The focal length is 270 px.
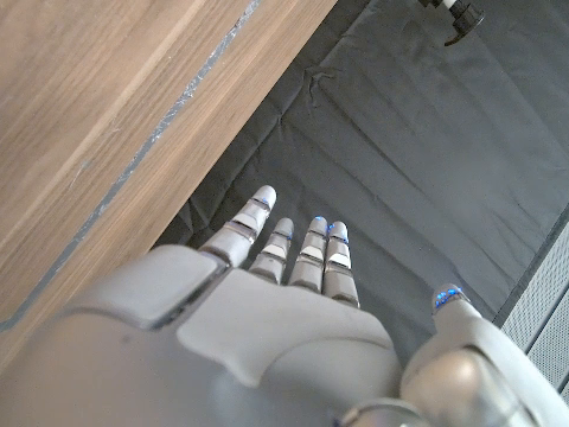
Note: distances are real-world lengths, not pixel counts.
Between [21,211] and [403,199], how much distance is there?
25.26 inches

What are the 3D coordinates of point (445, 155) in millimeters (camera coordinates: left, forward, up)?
(-416, 633, 138)

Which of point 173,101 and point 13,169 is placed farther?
point 173,101

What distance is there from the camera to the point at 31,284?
340 millimetres

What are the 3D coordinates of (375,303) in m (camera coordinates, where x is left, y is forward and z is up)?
(-0.231, 0.634, -0.209)

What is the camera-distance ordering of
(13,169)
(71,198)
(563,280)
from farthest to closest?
(563,280) → (71,198) → (13,169)

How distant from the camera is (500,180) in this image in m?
0.641

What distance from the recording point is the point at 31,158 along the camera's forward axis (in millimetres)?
239

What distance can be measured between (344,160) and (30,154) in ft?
1.705

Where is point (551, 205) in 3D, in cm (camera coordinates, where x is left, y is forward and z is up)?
(-76.0, 64.8, 2.2)

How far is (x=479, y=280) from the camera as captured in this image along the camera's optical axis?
64.9 centimetres

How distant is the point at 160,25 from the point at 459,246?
0.730m

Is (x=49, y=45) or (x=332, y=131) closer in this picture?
(x=49, y=45)

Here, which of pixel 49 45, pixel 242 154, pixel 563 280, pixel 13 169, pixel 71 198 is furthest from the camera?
pixel 563 280

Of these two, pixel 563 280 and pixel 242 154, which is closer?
pixel 242 154

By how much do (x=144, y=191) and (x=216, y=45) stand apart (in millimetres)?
214

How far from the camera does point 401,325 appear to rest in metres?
0.638

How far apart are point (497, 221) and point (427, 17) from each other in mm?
519

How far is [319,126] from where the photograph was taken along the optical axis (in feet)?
2.031

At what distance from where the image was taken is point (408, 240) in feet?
2.092

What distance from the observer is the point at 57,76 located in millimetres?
214

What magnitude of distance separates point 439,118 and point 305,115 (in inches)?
13.46

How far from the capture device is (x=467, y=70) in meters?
0.622
